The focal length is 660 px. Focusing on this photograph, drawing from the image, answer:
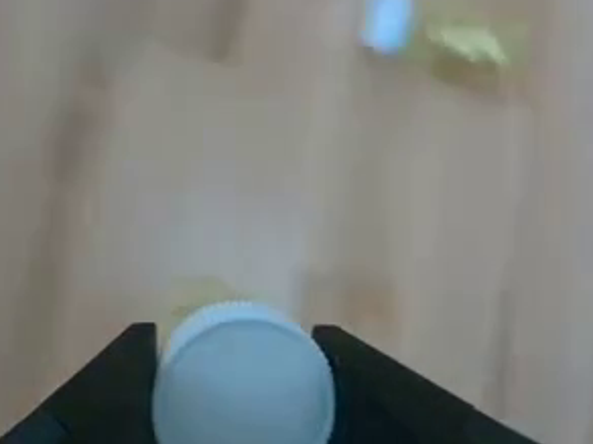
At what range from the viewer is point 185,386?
8.7 centimetres

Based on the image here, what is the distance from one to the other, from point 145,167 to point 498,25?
17.1 centimetres

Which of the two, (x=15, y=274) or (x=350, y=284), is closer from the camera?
(x=15, y=274)

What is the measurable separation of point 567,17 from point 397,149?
0.105m

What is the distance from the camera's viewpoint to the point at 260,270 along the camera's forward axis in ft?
0.879

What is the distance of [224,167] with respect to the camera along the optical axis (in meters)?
0.270

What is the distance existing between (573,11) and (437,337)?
0.536 feet

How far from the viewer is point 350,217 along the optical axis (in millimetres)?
282

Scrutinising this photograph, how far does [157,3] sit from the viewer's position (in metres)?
0.273

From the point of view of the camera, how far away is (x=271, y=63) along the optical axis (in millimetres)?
283

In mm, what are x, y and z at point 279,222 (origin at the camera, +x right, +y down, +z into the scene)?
(-8, 0, 273)

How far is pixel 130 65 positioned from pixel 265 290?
10.8cm

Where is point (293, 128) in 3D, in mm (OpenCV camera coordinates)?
(-2, -39, 281)

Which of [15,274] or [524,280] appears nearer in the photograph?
[15,274]

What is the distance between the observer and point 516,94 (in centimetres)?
31.2

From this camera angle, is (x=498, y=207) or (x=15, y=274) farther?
(x=498, y=207)

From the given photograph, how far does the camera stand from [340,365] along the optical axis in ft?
0.302

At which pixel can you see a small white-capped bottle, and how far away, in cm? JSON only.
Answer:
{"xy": [244, 400], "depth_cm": 8.8}
